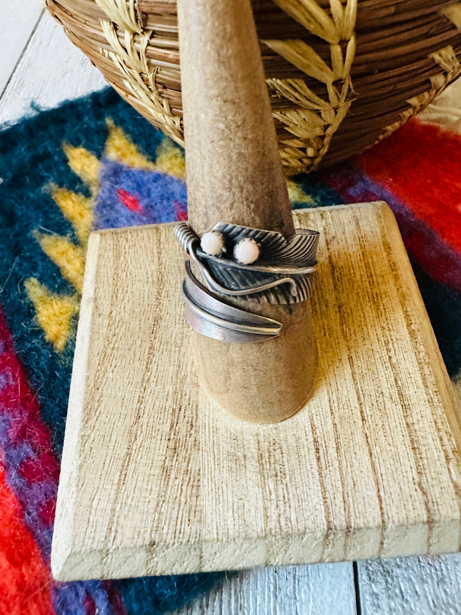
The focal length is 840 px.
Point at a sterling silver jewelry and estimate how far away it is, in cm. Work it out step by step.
Position in the image: (244, 277)
Endpoints: (184, 298), (316, 249)
Size in the image = √((316 - 184)² + (298 - 249)²) = 141 px
True size ≈ 2.4 cm
Distance = focal length × true size / size in the image = 840 × 2.4 / 141 = 14.3 cm
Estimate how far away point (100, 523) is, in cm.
14.7
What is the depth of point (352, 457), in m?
0.151
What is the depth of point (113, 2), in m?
0.147
